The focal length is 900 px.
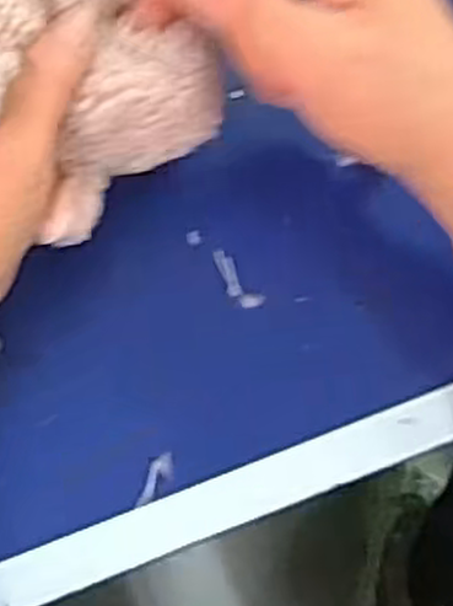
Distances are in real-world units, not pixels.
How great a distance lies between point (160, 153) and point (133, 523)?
0.499 ft

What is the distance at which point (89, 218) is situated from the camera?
13.11 inches

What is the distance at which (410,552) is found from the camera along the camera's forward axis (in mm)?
728

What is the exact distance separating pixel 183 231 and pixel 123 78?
0.310 feet

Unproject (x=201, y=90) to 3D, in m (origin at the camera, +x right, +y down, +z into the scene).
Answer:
(-0.009, -0.077, 0.323)

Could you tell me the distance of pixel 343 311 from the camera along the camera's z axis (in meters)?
0.38

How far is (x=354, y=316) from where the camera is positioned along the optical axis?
1.241 ft

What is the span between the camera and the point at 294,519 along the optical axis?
34.67 inches

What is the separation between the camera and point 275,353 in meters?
0.38

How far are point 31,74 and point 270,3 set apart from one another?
0.08 m

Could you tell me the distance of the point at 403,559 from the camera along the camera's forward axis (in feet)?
2.43

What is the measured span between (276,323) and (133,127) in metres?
0.11

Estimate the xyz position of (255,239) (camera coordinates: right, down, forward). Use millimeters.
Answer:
(12, -28, 385)

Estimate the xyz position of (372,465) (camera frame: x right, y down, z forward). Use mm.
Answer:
(56, 61, 378)

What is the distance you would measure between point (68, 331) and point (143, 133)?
9.5cm

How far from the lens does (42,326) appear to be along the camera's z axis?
370 millimetres

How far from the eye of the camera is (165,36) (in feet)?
1.04
